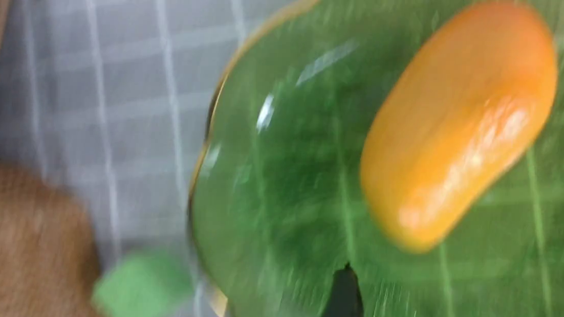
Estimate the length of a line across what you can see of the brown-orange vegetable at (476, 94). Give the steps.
True size ≈ 10.8 cm
Edges: (370, 208), (545, 23)
Size in pixels = √((545 − 370)² + (208 − 23)²) = 255 px
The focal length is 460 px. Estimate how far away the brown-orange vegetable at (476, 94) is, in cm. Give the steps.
Distance = focal length × true size ÷ size in pixels = 460 × 10.8 ÷ 255 = 19.5 cm
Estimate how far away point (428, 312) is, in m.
0.249
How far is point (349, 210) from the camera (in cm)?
25.8
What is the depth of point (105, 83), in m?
0.294
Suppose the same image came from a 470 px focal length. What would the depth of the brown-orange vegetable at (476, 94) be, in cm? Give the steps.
Distance = focal length × true size ÷ size in pixels = 470 × 10.8 ÷ 255 = 19.9 cm
